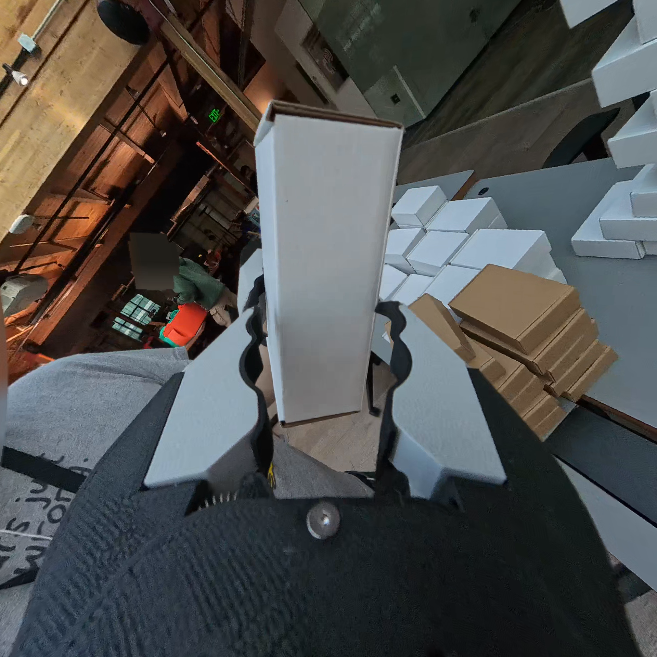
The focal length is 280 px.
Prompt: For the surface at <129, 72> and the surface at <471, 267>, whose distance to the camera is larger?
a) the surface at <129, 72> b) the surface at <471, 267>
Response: a)

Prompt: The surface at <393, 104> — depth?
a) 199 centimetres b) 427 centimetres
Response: b)

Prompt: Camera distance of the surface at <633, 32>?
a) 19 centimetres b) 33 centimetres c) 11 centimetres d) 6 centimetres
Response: b)

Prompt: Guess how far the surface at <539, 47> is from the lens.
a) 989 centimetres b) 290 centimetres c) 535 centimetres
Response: b)

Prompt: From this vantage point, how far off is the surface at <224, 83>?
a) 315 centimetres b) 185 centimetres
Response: a)

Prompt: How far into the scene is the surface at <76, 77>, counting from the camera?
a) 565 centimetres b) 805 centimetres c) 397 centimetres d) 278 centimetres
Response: d)

